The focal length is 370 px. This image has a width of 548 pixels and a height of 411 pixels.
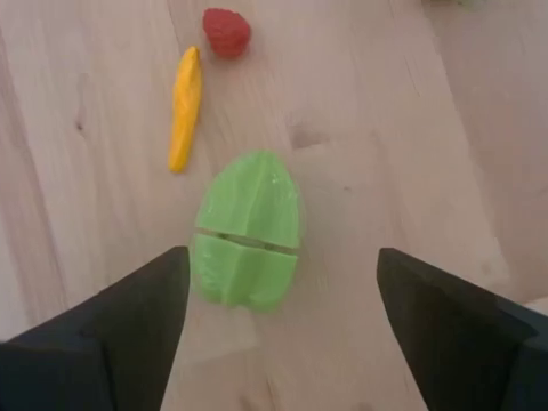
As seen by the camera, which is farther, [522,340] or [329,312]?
[329,312]

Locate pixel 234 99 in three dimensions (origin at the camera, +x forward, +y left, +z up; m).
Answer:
(0.204, 0.022, 0.059)

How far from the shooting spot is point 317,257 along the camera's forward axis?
19.8 cm

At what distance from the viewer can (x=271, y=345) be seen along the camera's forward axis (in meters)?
0.192

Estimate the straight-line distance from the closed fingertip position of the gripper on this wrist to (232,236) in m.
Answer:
0.062

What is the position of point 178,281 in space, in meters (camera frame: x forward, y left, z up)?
(0.086, 0.022, -0.018)

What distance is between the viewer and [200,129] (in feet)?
0.661

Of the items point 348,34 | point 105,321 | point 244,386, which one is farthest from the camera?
point 348,34

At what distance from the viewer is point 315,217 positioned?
0.200 metres

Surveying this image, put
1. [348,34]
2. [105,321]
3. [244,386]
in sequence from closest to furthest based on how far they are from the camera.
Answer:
[105,321], [244,386], [348,34]

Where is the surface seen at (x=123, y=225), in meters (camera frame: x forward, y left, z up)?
(0.195, 0.081, -0.011)

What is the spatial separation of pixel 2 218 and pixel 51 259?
3.6 centimetres

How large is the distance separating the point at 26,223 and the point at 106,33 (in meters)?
0.115

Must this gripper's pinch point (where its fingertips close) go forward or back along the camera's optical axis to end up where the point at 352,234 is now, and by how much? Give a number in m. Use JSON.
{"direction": "forward", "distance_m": 0.090}

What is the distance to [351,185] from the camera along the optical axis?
7.96 inches

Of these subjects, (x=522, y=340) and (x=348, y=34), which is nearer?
(x=522, y=340)

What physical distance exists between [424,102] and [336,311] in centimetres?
12.4

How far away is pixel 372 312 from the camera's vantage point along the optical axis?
0.196m

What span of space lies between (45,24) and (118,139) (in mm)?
82

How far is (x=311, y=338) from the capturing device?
194mm

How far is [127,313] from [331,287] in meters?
0.147

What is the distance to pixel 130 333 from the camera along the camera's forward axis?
0.060 metres

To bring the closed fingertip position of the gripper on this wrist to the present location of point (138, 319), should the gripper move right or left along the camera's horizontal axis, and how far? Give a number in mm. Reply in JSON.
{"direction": "left", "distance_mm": 28}

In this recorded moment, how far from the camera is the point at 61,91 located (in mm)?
201

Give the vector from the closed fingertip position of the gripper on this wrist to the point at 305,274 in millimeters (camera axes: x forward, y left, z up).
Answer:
(87, -11, -19)

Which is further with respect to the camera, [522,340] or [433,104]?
[433,104]

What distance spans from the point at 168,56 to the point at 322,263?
14.3cm
